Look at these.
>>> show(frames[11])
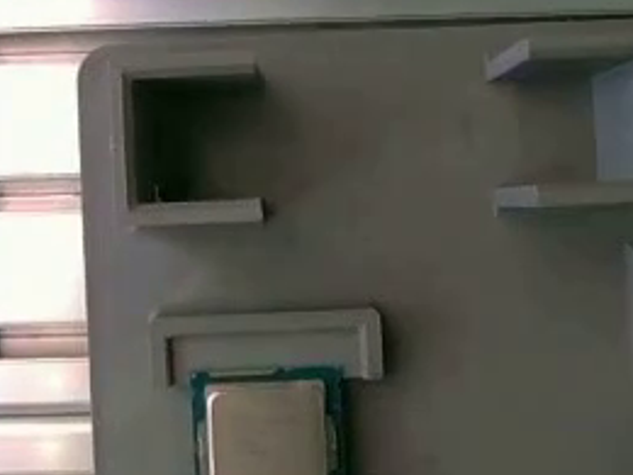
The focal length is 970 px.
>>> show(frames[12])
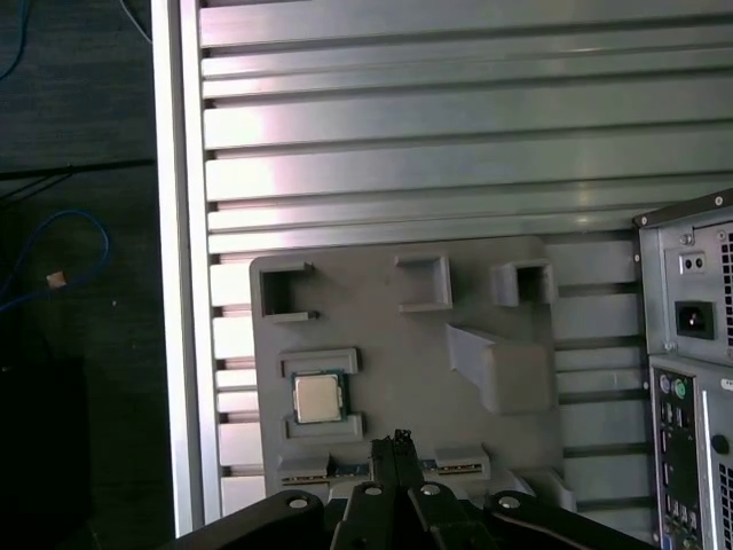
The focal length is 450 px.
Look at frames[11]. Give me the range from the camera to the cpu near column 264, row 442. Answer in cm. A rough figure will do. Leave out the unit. 24
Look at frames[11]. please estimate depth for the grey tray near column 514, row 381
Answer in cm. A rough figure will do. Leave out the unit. 26
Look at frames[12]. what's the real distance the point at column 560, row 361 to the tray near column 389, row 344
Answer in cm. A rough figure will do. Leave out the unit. 13
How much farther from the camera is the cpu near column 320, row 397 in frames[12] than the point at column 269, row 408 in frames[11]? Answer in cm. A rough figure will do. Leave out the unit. 8
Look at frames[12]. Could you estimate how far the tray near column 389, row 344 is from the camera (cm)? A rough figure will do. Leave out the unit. 33
